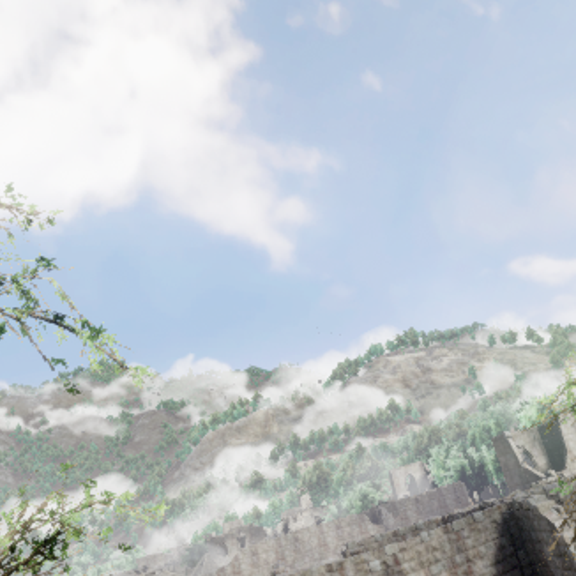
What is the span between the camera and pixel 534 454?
47.4m

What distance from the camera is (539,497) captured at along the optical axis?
69.8 feet

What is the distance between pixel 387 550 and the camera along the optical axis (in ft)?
75.5

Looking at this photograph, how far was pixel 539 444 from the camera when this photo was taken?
158 feet
